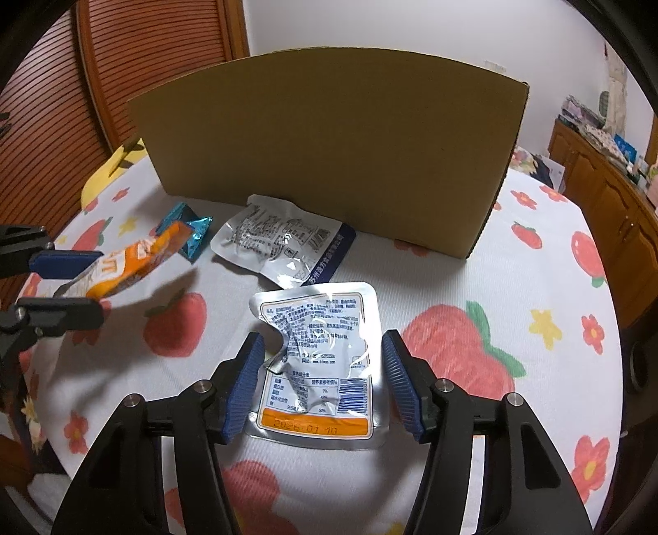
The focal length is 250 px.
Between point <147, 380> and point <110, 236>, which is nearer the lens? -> Point <147, 380>
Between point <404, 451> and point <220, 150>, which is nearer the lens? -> Point <404, 451>
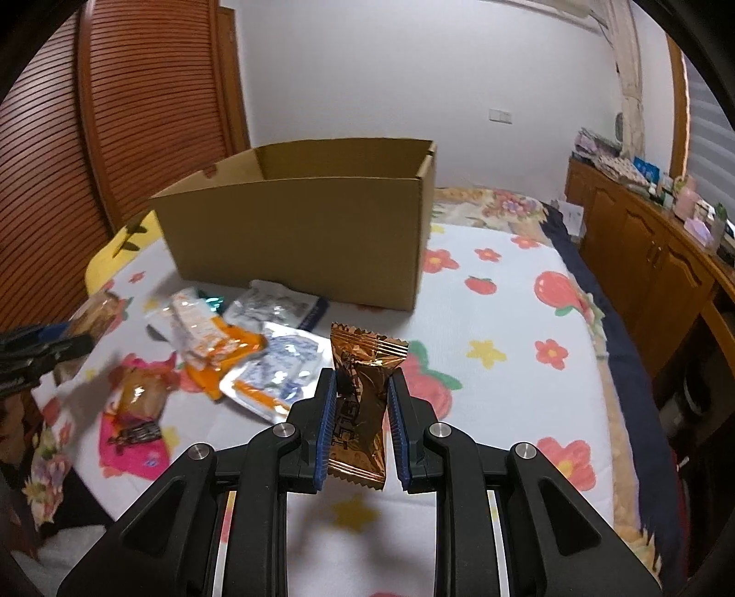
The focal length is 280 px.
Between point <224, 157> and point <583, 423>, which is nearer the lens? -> Point <583, 423>
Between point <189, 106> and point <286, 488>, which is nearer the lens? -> Point <286, 488>
